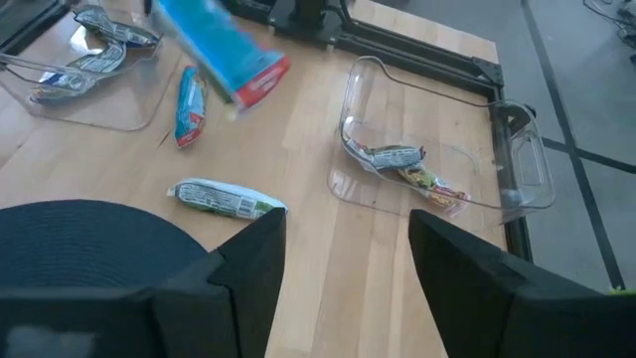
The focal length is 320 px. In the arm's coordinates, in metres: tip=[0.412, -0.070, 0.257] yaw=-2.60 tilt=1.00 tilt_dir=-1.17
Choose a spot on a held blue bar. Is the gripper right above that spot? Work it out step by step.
Held blue bar: at (221, 57)
Spot straight below the gripper: (268, 349)
Error right in the image ≈ -0.058 m
Error up in the image ≈ 0.096 m
Image right, in the arm's axes = (cos(yaw), sin(yaw)) = (cos(-2.60), sin(-2.60)) = (-0.857, -0.516)
Image up, in the arm's axes = (-sin(yaw), cos(yaw)) = (0.516, -0.857)
Move = error right × image right + error up × image up = -0.058 × (-0.857, -0.516) + 0.096 × (0.516, -0.857) = (0.099, -0.052) m
New position = tip + move = (0.412, -0.070) + (0.099, -0.052) = (0.511, -0.122) m
Distance to move = √(0.099² + (-0.052)²) = 0.112 m
Lined up (within 0.02 m)? 0.112 ≥ 0.02, so no
